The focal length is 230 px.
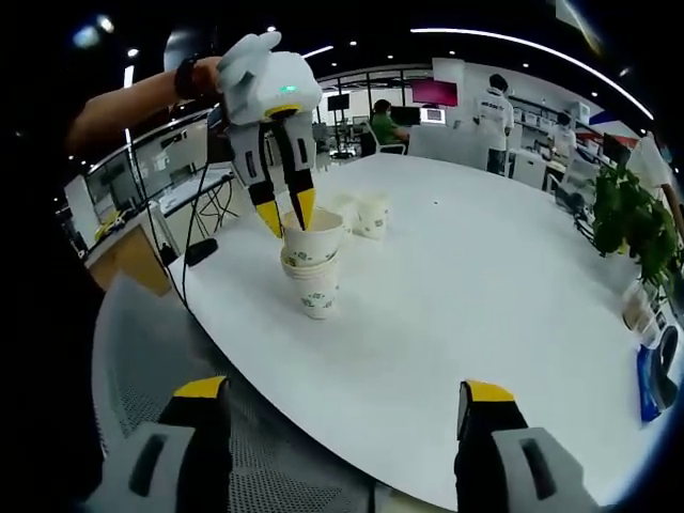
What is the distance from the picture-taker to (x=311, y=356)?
0.271 metres

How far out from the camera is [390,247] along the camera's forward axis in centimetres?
43.2

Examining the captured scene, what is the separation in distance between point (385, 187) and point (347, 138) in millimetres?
4675

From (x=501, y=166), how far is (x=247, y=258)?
96.68 inches

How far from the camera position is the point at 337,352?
0.272m

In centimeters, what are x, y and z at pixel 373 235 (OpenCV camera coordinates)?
(6.0, -7.3, 45.2)

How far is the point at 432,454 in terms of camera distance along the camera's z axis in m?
0.159

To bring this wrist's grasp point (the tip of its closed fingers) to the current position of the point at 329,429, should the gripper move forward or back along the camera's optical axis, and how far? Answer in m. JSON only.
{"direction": "forward", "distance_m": 0.069}

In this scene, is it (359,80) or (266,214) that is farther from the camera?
(359,80)

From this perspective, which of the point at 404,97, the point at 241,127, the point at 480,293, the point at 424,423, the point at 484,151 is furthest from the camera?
the point at 404,97

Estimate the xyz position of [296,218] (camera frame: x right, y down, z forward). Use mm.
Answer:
(-53, -59, 242)

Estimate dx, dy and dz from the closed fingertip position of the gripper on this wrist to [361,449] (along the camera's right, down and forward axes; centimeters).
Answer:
(0.7, 12.6, 4.9)

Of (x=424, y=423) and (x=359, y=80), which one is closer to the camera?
(x=424, y=423)

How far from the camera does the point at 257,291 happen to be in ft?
1.228

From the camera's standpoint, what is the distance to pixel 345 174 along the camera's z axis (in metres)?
0.855

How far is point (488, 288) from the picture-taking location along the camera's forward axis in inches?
12.68

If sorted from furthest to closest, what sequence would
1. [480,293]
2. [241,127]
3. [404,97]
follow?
1. [404,97]
2. [480,293]
3. [241,127]

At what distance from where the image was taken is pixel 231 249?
1.629 feet

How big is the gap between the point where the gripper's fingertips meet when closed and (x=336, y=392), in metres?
0.134

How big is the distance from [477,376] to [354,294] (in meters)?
0.216

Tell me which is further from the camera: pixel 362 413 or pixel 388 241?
pixel 388 241

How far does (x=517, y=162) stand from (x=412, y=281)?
255.0cm

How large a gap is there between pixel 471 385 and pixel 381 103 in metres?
2.737

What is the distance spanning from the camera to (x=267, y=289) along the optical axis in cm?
37.5

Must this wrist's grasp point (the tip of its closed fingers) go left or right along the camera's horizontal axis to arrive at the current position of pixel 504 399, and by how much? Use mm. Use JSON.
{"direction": "right", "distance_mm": 61}

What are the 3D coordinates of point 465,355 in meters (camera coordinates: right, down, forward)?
(0.155, 0.107, 0.243)

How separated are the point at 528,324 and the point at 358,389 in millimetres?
274
